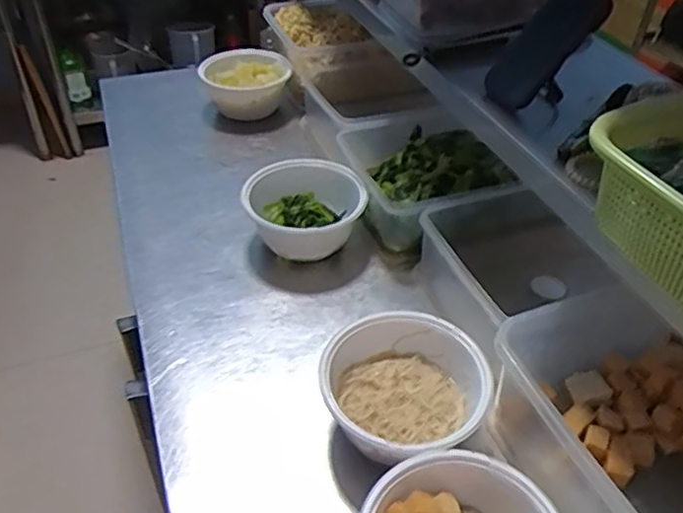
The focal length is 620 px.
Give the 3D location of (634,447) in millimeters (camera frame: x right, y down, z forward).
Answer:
(313, 204, 657)

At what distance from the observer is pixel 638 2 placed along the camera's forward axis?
92.93 inches

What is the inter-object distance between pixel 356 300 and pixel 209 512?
1.072 feet

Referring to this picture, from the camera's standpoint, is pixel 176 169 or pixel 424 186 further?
pixel 176 169

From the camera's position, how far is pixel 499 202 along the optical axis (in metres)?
0.915

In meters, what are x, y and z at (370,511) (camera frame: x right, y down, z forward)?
(0.025, 0.225, 0.548)

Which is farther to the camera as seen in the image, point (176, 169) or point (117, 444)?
point (117, 444)

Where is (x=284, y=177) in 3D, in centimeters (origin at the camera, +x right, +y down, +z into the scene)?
(-8.5, -11.8, 92.8)

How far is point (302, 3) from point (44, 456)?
119.1 centimetres

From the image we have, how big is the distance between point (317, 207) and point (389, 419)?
14.73 inches

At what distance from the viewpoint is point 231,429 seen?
0.705m

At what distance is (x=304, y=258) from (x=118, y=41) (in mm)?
1375

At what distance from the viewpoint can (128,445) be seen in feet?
5.000

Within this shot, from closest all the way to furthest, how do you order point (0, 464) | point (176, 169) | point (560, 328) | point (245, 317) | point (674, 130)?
point (674, 130) → point (560, 328) → point (245, 317) → point (176, 169) → point (0, 464)

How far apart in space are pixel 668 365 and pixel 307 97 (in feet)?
2.500

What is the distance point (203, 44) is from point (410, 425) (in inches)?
75.10

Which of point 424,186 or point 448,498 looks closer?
point 448,498

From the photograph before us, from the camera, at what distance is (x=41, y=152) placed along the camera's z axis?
236.8 cm

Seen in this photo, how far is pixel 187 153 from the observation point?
1.098 meters

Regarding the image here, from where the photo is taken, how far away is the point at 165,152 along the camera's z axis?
42.85 inches

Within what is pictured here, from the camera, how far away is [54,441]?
1527mm

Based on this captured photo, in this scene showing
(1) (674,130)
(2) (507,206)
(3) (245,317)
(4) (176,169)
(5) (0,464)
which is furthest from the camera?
(5) (0,464)

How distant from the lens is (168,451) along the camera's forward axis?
671 mm
